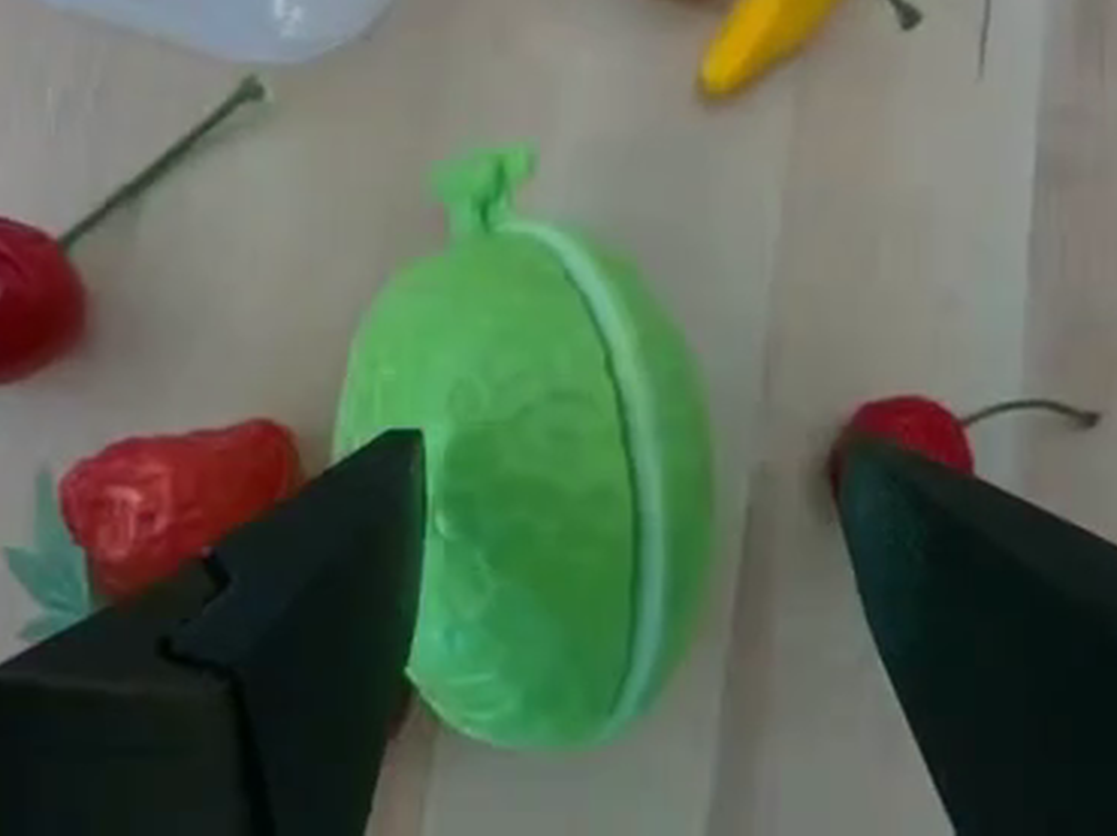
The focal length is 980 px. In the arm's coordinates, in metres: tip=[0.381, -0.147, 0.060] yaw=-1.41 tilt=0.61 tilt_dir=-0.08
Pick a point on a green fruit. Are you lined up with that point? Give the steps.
Green fruit: pixel (538, 490)
Going straight down, the gripper lands at: (627, 478)
Offset right in the picture ≈ -0.010 m
Offset up in the picture ≈ -0.001 m
Picture right, in the arm's axes = (cos(yaw), sin(yaw)) = (cos(-1.41), sin(-1.41)) = (0.160, -0.987)
Picture up, in the arm's axes = (-sin(yaw), cos(yaw)) = (0.987, 0.160)
Move = offset right × picture right + offset up × picture up = -0.010 × (0.160, -0.987) + (-0.001) × (0.987, 0.160) = (-0.003, 0.010) m
New position = tip + move = (0.381, -0.147) + (-0.003, 0.010) = (0.378, -0.137) m
Length of the move = √((-0.003)² + 0.010²) = 0.010 m
Lined up (within 0.02 m)? 0.010 < 0.02, so yes
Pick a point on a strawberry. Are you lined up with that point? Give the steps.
Strawberry: pixel (164, 502)
Going straight down, the gripper lands at: (627, 478)
Offset right in the picture ≈ -0.056 m
Offset up in the picture ≈ -0.002 m
Picture right, in the arm's axes = (cos(yaw), sin(yaw)) = (cos(-1.41), sin(-1.41)) = (0.160, -0.987)
Picture up, in the arm's axes = (-sin(yaw), cos(yaw)) = (0.987, 0.160)
Move = offset right × picture right + offset up × picture up = -0.056 × (0.160, -0.987) + (-0.002) × (0.987, 0.160) = (-0.011, 0.055) m
New position = tip + move = (0.381, -0.147) + (-0.011, 0.055) = (0.370, -0.092) m
Length of the move = √((-0.011)² + 0.055²) = 0.056 m
Lined up (within 0.02 m)? 0.056 ≥ 0.02, so no
